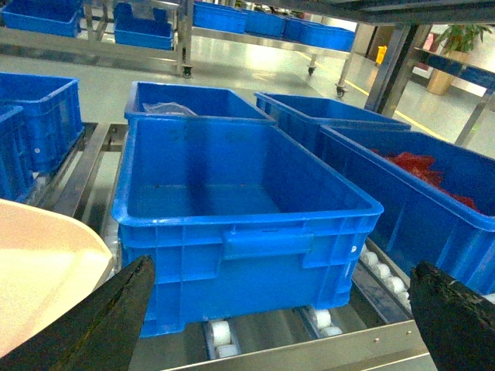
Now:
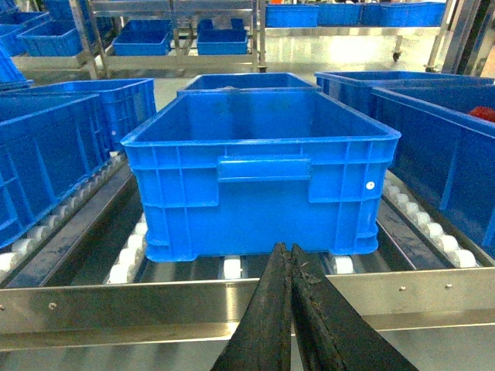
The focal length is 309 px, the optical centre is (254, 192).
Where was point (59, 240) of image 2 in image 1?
hidden
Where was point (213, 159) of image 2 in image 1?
[219, 235]
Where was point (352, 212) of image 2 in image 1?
[334, 272]
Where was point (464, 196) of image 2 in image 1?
[407, 243]
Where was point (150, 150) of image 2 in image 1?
[152, 229]
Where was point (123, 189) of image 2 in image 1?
hidden
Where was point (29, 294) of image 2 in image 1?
out of view
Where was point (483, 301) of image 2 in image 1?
hidden
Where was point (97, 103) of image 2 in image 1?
[20, 118]
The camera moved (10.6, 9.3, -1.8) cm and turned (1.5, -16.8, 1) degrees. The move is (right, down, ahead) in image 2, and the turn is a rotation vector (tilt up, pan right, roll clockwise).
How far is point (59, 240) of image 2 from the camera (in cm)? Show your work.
Match in image 1: hidden, so can't triangulate
Estimated depth ≈ 43.7 cm
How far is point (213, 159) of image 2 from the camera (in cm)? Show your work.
Match in image 1: (219, 235)
Lens distortion: small
With the camera's turn undone = (219, 235) rotated by (-1.5, 16.8, -1) degrees = (311, 244)
Parallax in x = 311 − 213 = 98 px
Pixels from centre = 311 − 254 = 57 px
Depth = (focal length × move right − pixels from centre × move ahead) / parallax = (309 × 10.6 − 57 × (-1.8)) / 98 = (3275.4 − (-102.6)) / 98 = 3378 / 98 = 34.5 cm
